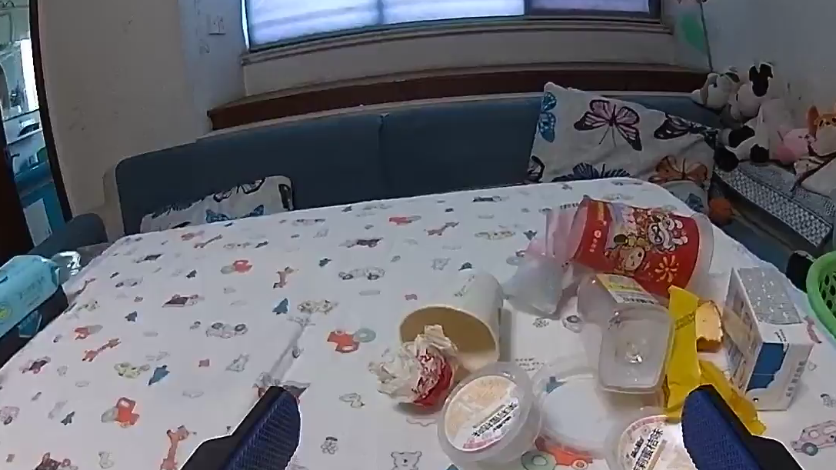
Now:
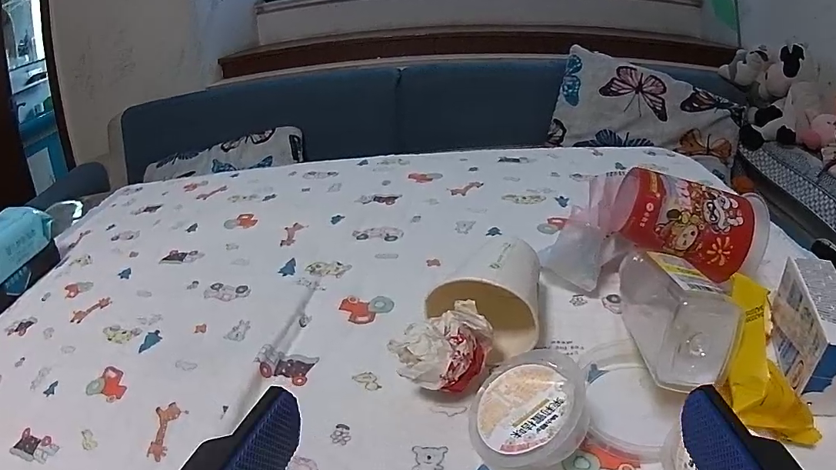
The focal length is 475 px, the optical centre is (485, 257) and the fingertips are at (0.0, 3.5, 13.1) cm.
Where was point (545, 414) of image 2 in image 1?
[500, 416]
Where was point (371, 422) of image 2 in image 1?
[355, 434]
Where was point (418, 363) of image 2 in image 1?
[393, 379]
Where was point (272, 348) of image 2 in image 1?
[269, 376]
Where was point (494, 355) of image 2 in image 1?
[461, 371]
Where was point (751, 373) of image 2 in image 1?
[686, 373]
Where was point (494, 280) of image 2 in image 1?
[457, 306]
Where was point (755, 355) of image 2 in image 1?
[687, 357]
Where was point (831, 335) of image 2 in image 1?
[767, 335]
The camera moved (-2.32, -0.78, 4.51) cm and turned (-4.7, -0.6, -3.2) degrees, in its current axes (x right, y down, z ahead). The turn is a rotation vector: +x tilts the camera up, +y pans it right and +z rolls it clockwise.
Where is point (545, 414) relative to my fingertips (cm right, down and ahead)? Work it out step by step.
In image 1: (500, 416)
Lens distortion: small
With the camera's turn undone = (500, 416) rotated by (4.7, 0.6, 3.2) degrees = (497, 374)
Parallax in x = 497 − 545 = -48 px
Pixels from centre = 497 − 485 = 12 px
Depth = (focal length × move right − pixels from centre × move ahead) ÷ parallax = (475 × (-2.32) − 12 × 4.51) ÷ (-48) = (-1102 − 54.12) ÷ (-48) = -1156.12 ÷ (-48) = 24.1 cm
Right of the camera ≈ 3.1 cm
Down from the camera ≈ 8.3 cm
From the fingertips = (right, down, depth) − fingertips = (3.1, 8.3, 24.1) − (0.0, 3.5, 13.1) = (3.1, 4.8, 11.0) cm
Would the fingertips close on that exact spot? no
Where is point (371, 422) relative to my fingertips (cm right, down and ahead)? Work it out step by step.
In image 1: (355, 434)
Lens distortion: too large to triangulate
Depth ≈ 27.3 cm
Right of the camera ≈ -7.0 cm
Down from the camera ≈ 10.1 cm
From the fingertips = (right, down, depth) − fingertips = (-7.0, 10.1, 27.3) − (0.0, 3.5, 13.1) = (-7.0, 6.6, 14.2) cm
Would the fingertips close on that exact spot? no
